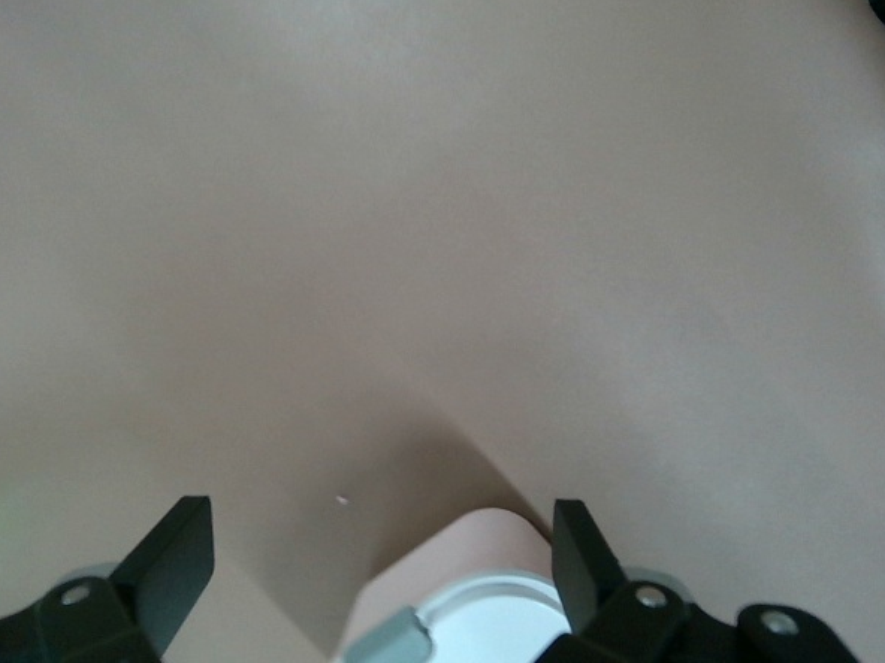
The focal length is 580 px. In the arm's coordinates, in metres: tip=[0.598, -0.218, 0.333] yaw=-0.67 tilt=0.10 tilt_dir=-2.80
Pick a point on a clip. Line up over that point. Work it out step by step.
Clip: pixel (390, 641)
Going straight down, the gripper lands at: (426, 316)
Offset right in the picture ~ -0.021 m
Offset up in the picture ~ -0.190 m
Picture right, in the arm's axes = (cos(yaw), sin(yaw)) = (cos(-0.67), sin(-0.67)) = (0.784, -0.621)
Picture up, in the arm's axes = (-sin(yaw), cos(yaw)) = (0.621, 0.784)
Move = offset right * picture right + offset up * picture up = -0.021 * (0.784, -0.621) + (-0.190) * (0.621, 0.784) = (-0.134, -0.136) m
Goal = tip + move = (0.598, -0.218) + (-0.134, -0.136) = (0.464, -0.354) m
Length of the move = sqrt((-0.134)**2 + (-0.136)**2) = 0.191 m
Lined up to begin with (within 0.02 m)? 0.191 >= 0.02, so no
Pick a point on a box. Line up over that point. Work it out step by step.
Box: pixel (491, 592)
Going straight down, the gripper lands at: (426, 316)
Offset right in the picture ~ 0.044 m
Offset up in the picture ~ -0.155 m
Picture right, in the arm's axes = (cos(yaw), sin(yaw)) = (cos(-0.67), sin(-0.67)) = (0.784, -0.621)
Picture up, in the arm's axes = (-sin(yaw), cos(yaw)) = (0.621, 0.784)
Move = offset right * picture right + offset up * picture up = 0.044 * (0.784, -0.621) + (-0.155) * (0.621, 0.784) = (-0.062, -0.149) m
Goal = tip + move = (0.598, -0.218) + (-0.062, -0.149) = (0.536, -0.367) m
Length of the move = sqrt((-0.062)**2 + (-0.149)**2) = 0.161 m
Lined up to begin with (within 0.02 m)? 0.161 >= 0.02, so no
